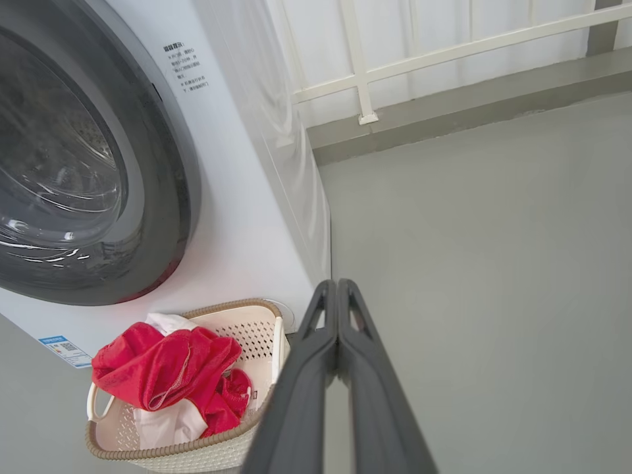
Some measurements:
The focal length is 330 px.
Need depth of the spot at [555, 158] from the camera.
81.4 cm
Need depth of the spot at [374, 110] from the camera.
128.5 cm
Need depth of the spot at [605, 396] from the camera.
38.9 cm
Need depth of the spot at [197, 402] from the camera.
48.2 cm
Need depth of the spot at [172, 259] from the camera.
43.8 cm
